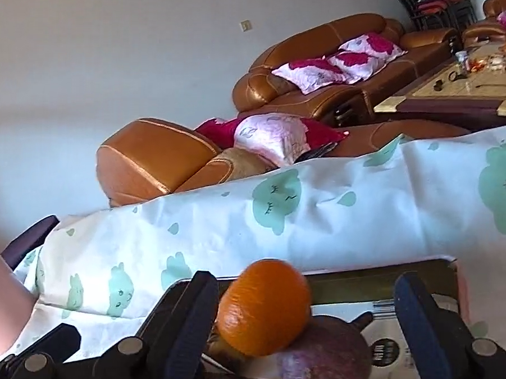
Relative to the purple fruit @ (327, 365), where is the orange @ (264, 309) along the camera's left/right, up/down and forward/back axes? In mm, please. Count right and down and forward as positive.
(-28, -26, 5)
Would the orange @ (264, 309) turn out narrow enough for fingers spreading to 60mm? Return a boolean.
True
